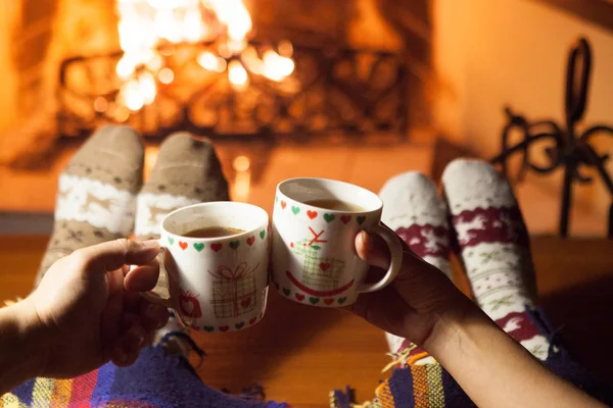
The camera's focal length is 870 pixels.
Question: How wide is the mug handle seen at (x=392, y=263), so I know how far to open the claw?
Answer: roughly 34 mm

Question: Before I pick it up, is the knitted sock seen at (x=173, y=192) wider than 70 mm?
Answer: yes

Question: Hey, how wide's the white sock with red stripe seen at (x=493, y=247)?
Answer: roughly 77 mm

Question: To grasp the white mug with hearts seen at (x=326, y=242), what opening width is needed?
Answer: roughly 92 mm

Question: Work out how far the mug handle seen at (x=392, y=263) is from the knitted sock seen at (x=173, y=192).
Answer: roughly 385 mm

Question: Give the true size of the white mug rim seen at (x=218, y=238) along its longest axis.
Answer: roughly 82 mm

